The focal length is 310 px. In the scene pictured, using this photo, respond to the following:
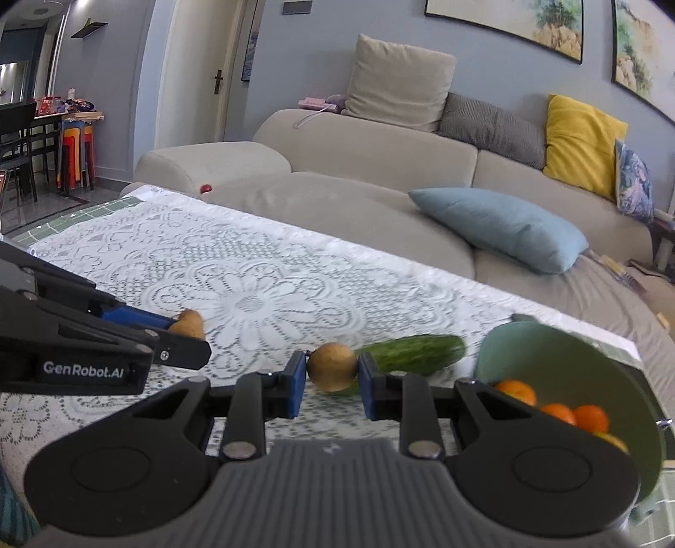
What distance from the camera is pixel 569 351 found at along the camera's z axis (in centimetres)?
23.7

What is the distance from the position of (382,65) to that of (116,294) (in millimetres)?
1348

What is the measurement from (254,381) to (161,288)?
0.318 metres

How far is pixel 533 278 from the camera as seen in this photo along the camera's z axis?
59.6cm

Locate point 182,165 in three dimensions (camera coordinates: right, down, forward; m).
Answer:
(-0.451, -0.358, 0.826)

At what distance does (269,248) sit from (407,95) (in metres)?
1.085

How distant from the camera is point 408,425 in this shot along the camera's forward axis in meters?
0.066

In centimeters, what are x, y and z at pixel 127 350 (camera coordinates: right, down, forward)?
(-7.1, 2.3, 9.1)

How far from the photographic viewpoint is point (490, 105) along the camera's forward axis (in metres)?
1.091

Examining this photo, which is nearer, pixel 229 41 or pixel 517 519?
pixel 517 519

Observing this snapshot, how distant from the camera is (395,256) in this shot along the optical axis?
55.5 centimetres

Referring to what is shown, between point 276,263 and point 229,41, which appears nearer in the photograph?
point 276,263

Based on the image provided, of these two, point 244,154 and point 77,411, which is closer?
point 77,411

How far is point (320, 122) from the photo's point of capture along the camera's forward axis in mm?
1265

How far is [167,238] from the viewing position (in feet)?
1.552

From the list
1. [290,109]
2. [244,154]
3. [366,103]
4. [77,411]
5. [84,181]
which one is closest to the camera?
[77,411]

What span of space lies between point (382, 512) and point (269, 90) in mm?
1806

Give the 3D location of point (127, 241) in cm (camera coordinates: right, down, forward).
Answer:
(-33.6, -6.9, 43.5)

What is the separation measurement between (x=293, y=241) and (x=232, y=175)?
56.1cm

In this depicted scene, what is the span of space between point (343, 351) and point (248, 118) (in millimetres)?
1767

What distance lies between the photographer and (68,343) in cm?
6.9

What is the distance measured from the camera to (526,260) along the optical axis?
61.2cm

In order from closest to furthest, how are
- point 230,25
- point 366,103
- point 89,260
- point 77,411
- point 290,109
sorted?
point 77,411, point 89,260, point 366,103, point 290,109, point 230,25
